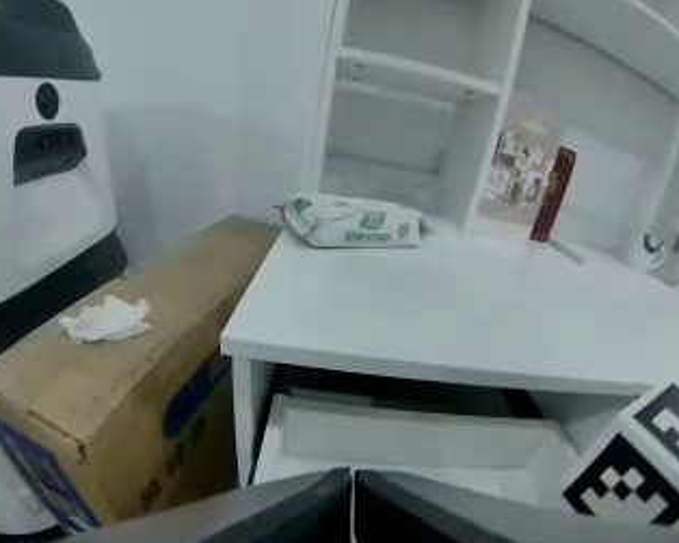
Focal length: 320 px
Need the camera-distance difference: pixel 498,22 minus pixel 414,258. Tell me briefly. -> 0.066 m farther.
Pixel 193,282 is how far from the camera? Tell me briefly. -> Roughly 0.437 m from the viewpoint.
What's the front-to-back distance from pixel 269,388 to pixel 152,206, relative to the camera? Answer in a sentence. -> Pixel 152,206 is 0.466 m farther back.
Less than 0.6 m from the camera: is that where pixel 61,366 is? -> Yes.
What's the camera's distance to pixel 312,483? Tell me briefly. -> Approximately 0.084 m.
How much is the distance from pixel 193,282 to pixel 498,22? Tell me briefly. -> Around 0.668 m, point to point.
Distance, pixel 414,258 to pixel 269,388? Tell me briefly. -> 0.238 m or so.
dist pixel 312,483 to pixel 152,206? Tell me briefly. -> Looks like 0.909 m.
